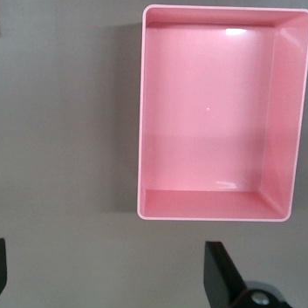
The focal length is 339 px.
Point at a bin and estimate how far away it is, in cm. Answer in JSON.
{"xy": [290, 114], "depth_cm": 52.3}
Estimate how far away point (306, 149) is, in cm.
60.7
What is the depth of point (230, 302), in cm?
11.3
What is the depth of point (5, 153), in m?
0.609
